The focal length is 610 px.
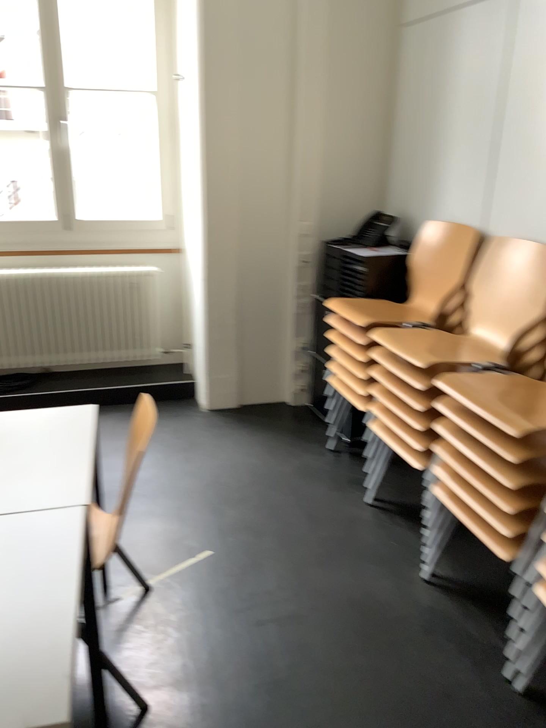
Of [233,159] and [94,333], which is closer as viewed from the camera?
[233,159]

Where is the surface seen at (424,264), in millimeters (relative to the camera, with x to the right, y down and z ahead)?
(729, -439, 2906)

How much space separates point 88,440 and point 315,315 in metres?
1.94

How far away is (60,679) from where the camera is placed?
3.27ft

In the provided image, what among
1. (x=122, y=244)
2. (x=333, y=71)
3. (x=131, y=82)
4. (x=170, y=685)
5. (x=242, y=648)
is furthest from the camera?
(x=122, y=244)

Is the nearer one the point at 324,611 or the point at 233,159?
the point at 324,611

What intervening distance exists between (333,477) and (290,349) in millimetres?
963

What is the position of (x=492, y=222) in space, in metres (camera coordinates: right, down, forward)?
(0.95, -0.58, 2.61)

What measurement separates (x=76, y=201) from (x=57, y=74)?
0.70 m

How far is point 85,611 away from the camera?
1627 mm

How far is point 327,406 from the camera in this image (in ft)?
10.4

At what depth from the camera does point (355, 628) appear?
2.08 m

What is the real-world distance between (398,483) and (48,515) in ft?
5.58

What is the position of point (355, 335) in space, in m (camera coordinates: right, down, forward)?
(0.36, -0.09, 2.61)

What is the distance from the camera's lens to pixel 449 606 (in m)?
2.20

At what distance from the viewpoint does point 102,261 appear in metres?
3.77

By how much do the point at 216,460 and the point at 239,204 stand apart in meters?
1.42

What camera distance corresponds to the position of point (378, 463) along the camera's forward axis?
8.98 feet

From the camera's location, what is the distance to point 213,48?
122 inches

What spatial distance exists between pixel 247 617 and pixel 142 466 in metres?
1.15

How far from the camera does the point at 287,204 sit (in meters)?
3.41

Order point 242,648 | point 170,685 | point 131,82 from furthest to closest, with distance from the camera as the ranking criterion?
point 131,82 > point 242,648 > point 170,685
